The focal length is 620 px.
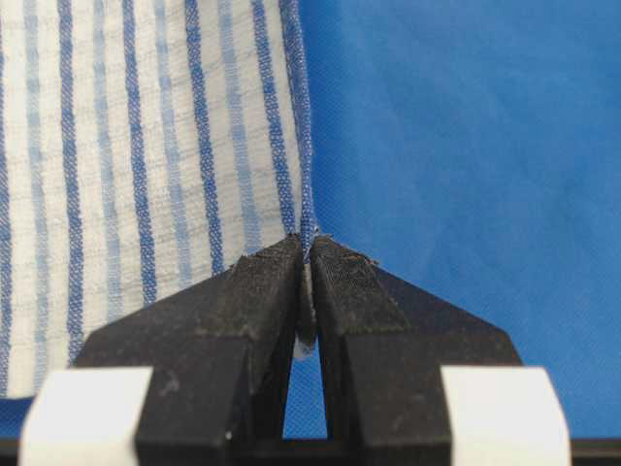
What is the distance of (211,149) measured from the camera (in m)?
0.21

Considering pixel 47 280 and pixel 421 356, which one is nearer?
pixel 421 356

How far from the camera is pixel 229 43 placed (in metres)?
0.22

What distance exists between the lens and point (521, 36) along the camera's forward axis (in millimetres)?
251

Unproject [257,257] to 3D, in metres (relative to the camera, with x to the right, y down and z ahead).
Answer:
(-0.009, 0.006, 0.137)

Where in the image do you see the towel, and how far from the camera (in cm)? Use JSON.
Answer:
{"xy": [146, 146], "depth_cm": 21.7}

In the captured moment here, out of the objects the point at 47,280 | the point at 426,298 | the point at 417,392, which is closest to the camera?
the point at 417,392

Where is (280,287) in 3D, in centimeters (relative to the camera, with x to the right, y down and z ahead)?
(-0.4, 1.1, 11.8)

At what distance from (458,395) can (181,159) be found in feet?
0.53

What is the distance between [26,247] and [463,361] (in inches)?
6.77

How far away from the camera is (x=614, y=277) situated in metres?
0.23

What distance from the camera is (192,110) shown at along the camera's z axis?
0.22 meters

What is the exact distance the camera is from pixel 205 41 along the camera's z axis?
0.22 m

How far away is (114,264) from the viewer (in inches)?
8.19

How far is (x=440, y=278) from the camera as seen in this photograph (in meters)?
0.22

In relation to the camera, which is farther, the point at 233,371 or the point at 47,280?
the point at 47,280
